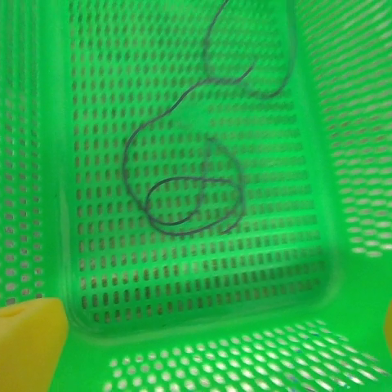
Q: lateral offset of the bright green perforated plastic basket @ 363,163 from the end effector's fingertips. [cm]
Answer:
9.4 to the right
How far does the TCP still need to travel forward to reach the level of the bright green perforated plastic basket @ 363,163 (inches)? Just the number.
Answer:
5.4
